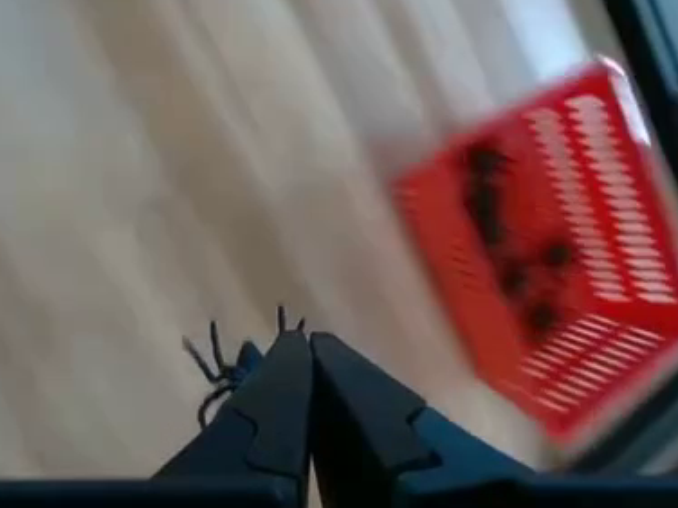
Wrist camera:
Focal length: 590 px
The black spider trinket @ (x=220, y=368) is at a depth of 27.6 cm.
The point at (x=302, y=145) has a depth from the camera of 29.2 cm.
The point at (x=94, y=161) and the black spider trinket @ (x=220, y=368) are 11.2 cm apart.
